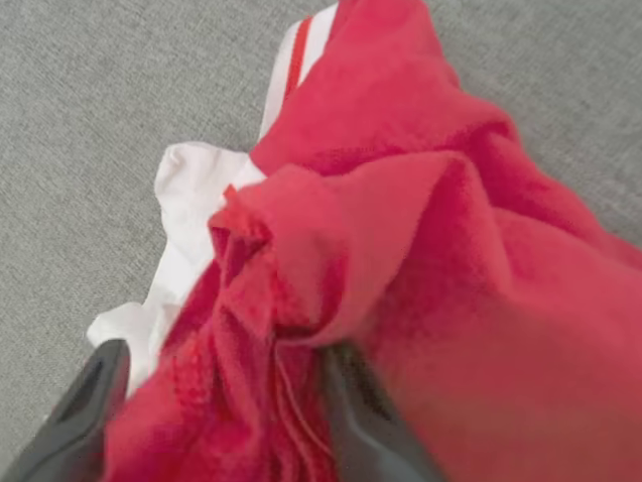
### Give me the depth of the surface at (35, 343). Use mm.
172 mm

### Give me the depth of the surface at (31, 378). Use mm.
173 mm

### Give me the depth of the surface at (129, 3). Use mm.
171 mm

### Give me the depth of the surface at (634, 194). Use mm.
136 mm

